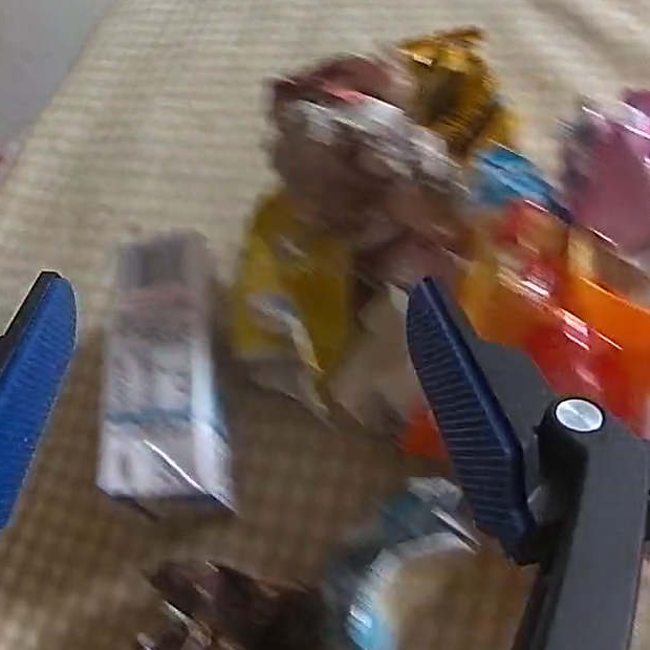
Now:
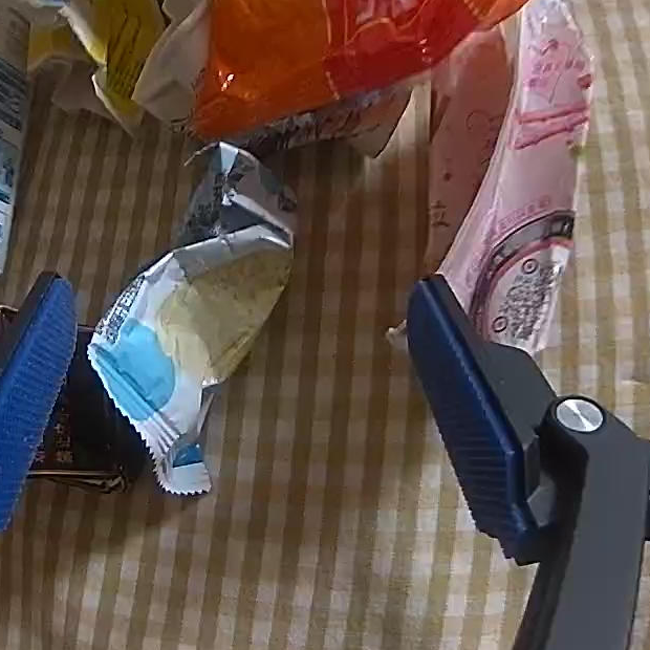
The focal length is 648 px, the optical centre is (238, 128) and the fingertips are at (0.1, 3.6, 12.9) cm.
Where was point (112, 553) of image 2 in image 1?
out of view
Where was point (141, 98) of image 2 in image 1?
[346, 401]
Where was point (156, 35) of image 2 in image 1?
[355, 338]
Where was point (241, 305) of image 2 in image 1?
[428, 583]
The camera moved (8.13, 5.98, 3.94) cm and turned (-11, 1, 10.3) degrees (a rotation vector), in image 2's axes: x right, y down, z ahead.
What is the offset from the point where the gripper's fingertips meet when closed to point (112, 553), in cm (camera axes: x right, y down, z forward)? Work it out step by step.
In image 1: out of view, so can't triangulate
Estimated depth ≈ 16.0 cm
Right of the camera ≈ -3.8 cm
Down from the camera ≈ 12.7 cm
From the fingertips = (right, down, depth) − fingertips = (-3.8, 12.7, 16.0) − (0.1, 3.6, 12.9) = (-3.9, 9.1, 3.1) cm
Between the fingers? no
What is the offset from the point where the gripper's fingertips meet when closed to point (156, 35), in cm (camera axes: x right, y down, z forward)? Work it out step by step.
In image 1: (355, 338)
Lens distortion: small
Corrected for the turn = (355, 338) rotated by (11, -1, -10.3) degrees = (362, 185)
Shift in x = 362 − 156 = 206 px
Pixels from centre = 362 − 238 = 124 px
Depth = (focal length × move right − pixels from centre × move ahead) / shift = (648 × 8.13 − 124 × 3.94) / 206 = (5268.24 − 488.56) / 206 = 4779.68 / 206 = 23.2 cm
Right of the camera = (x − centre x) × depth / focal length = (156 − 238) × 23.2 / 648 = -2.9 cm
Down from the camera = (y − centre y) × depth / focal length = (35 − 128) × 23.2 / 648 = -3.3 cm
From the fingertips = (right, down, depth) − fingertips = (-2.9, -3.3, 23.2) − (0.1, 3.6, 12.9) = (-3.0, -6.9, 10.3) cm
Between the fingers? no
